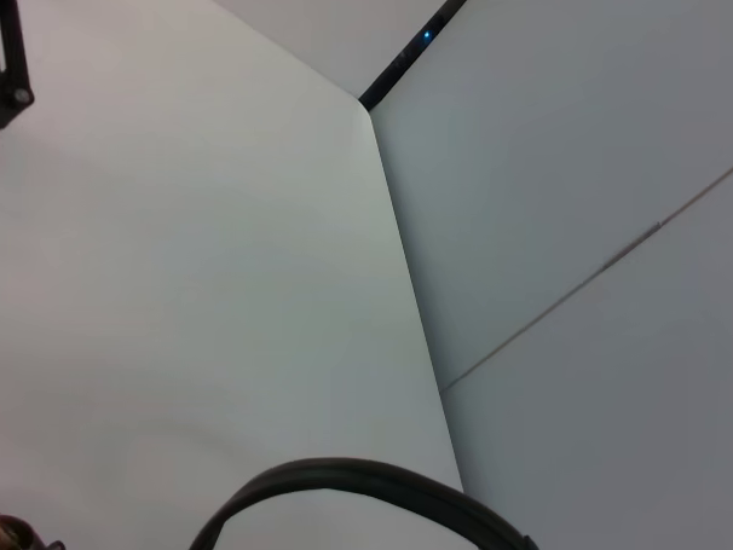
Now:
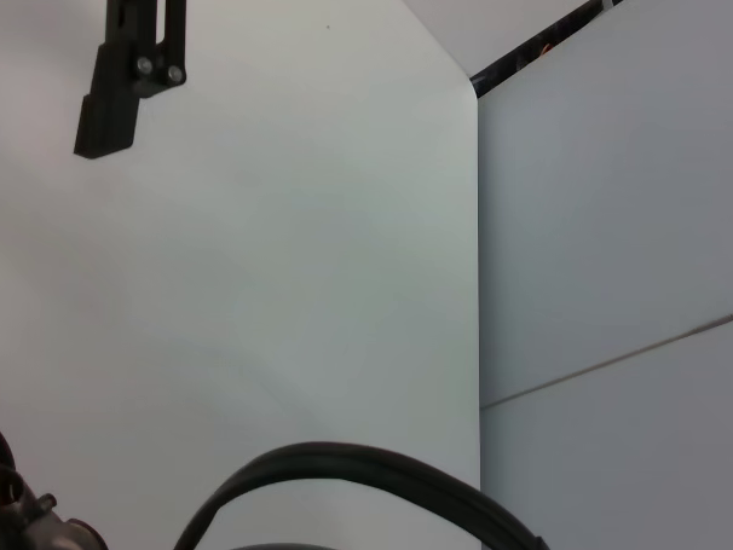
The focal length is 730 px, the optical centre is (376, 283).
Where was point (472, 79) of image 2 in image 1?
[360, 98]
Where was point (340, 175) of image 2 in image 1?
[254, 210]
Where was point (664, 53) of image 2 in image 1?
[522, 31]
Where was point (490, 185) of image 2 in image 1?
[401, 189]
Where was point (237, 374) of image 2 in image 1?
[197, 408]
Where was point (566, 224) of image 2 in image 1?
[476, 204]
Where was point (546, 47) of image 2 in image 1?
[419, 53]
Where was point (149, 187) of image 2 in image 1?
[71, 258]
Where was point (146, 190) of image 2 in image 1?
[69, 261]
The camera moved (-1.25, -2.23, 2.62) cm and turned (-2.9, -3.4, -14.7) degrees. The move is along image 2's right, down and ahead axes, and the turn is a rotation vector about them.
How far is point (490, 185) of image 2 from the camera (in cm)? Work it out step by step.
Same point in image 1: (401, 189)
Lens distortion: small
Without the rotation = (401, 189) rotated by (2.9, 3.4, 14.7) degrees = (473, 166)
Shift in y = 166 - 185 = -19 px
Pixels from centre = 166 - 283 = -117 px
Depth = (focal length · move down - pixels from centre · move ahead) / shift = (730 · (-2.23) - (-117) · 2.62) / (-19) = (-1627.9 - (-306.54)) / (-19) = -1321.36 / (-19) = 69.5 cm
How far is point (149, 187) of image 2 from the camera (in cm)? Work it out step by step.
Same point in image 1: (71, 258)
Lens distortion: small
Without the rotation = (71, 258) rotated by (2.9, 3.4, 14.7) degrees = (139, 152)
Shift in y = 152 - 187 = -35 px
Pixels from centre = 152 - 283 = -131 px
Depth = (focal length · move down - pixels from centre · move ahead) / shift = (730 · (-2.23) - (-131) · 2.62) / (-35) = (-1627.9 - (-343.22)) / (-35) = -1284.68 / (-35) = 36.7 cm
